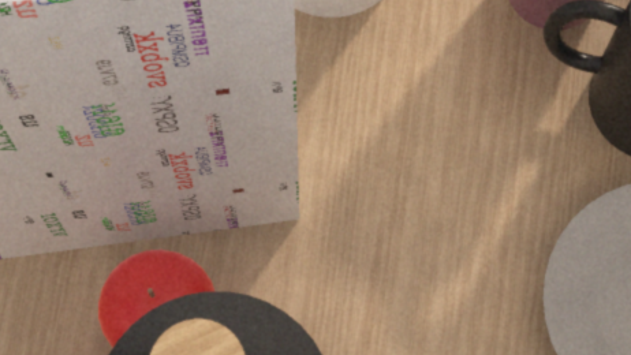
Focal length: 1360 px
Who is nearer to the camera, the spot at (220, 175) or the box at (40, 49)? the box at (40, 49)
Who is nearer to the camera, the spot at (116, 142) or the spot at (355, 317)? the spot at (116, 142)
Who is nearer to the camera, the spot at (566, 137) or the spot at (55, 75)? the spot at (55, 75)
Who is nearer to the camera, the spot at (234, 316) or the spot at (197, 141)? the spot at (234, 316)
What is the Euclidean distance between the box at (40, 49) and the spot at (55, 75)? A rough figure will do. Spell it out. twenty-five millimetres
